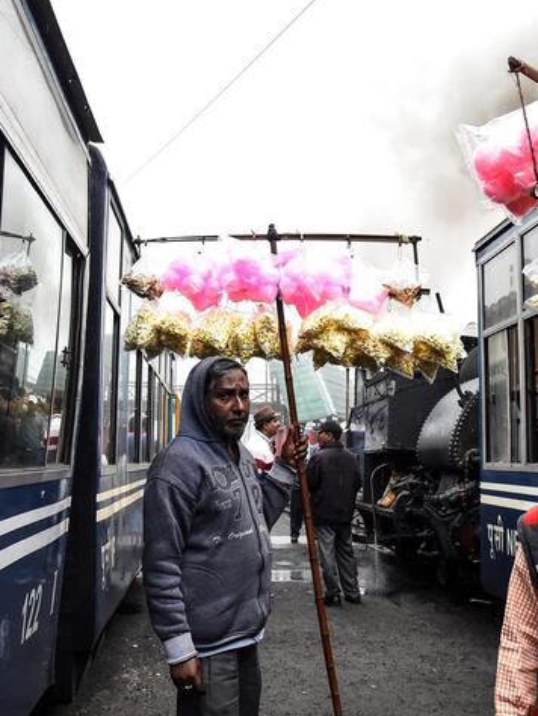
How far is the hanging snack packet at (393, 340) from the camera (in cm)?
406.6
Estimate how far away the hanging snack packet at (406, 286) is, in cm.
410.2
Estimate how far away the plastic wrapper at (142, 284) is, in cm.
402.3
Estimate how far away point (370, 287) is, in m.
4.066
